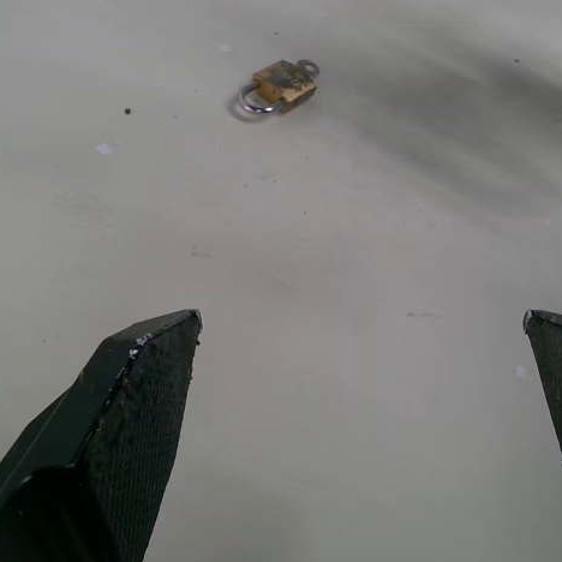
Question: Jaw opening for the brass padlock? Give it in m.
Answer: 0.023 m, roughly.

